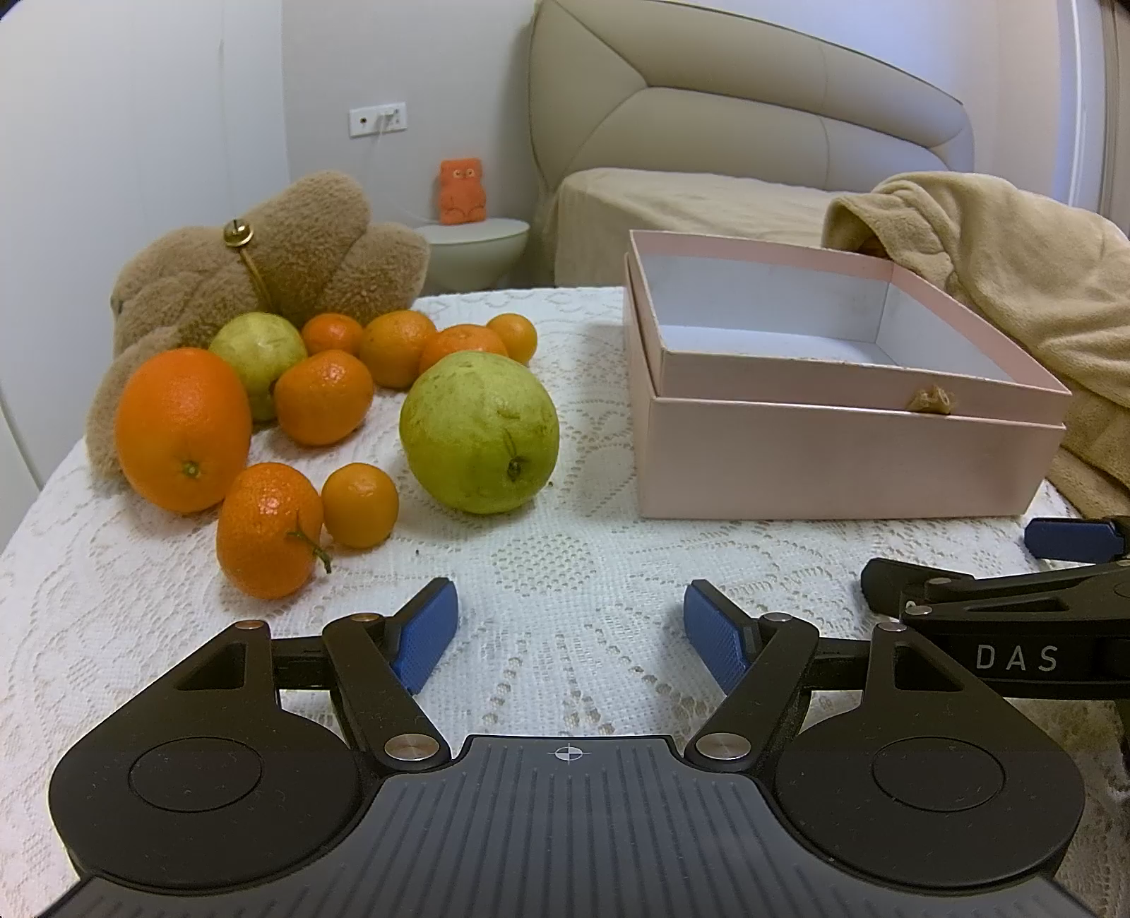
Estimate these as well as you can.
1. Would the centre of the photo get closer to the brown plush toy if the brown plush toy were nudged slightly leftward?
no
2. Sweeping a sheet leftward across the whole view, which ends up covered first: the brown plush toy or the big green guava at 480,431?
the big green guava
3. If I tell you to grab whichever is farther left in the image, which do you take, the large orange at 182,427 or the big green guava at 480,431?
the large orange
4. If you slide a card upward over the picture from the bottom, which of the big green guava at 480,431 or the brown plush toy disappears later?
the brown plush toy
